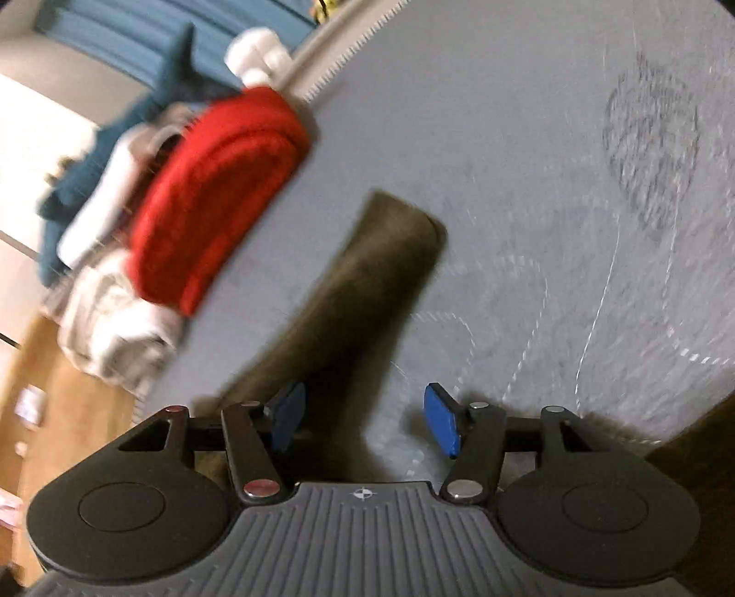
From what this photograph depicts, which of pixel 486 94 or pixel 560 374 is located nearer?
pixel 560 374

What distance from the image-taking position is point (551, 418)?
0.081 metres

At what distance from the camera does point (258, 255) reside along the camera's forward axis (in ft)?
1.881

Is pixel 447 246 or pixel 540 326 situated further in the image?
pixel 447 246

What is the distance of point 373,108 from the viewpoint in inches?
17.99

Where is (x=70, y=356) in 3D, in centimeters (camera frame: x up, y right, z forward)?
(-17.1, -109.3, 92.1)

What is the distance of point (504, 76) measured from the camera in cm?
23.6

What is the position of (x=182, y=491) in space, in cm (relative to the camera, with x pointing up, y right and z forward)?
(-3.3, -3.3, 4.9)

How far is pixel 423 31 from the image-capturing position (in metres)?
0.468

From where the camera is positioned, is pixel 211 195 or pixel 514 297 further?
pixel 211 195

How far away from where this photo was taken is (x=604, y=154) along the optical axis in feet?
0.457

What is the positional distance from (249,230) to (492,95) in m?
0.597

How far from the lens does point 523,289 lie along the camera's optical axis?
0.158 metres

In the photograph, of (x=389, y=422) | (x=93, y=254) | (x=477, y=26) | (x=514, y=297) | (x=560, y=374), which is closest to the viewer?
(x=560, y=374)

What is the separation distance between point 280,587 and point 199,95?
34.72 inches

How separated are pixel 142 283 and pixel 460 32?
0.838m

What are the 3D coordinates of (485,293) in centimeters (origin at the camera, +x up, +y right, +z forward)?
(0.9, 6.4, 17.7)

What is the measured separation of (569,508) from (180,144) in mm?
854

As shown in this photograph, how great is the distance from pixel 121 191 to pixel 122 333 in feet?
1.291

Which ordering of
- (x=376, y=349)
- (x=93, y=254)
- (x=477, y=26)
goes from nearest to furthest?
1. (x=376, y=349)
2. (x=477, y=26)
3. (x=93, y=254)

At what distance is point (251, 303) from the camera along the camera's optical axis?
49.0cm

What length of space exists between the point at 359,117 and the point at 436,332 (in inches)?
17.21

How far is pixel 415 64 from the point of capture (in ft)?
1.358
